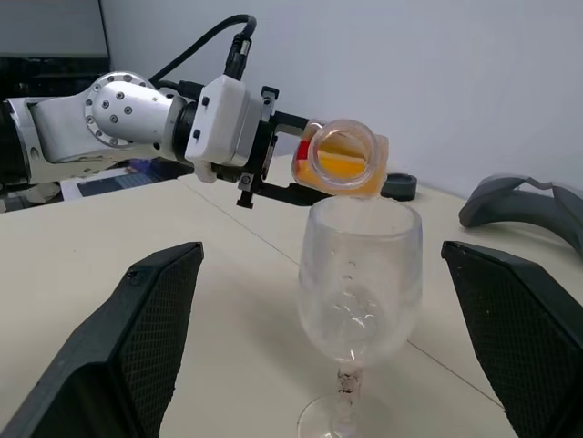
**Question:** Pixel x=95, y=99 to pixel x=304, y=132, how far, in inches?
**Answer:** About 5.8 in apart.

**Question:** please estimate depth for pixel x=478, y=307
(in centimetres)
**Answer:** 8.4 cm.

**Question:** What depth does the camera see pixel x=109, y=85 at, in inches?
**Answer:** Around 9.6 in.

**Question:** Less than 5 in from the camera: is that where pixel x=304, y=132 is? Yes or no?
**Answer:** No

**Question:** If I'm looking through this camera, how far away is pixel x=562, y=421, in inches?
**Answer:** Approximately 2.4 in.

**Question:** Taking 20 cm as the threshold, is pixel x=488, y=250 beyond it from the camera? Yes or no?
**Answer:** No

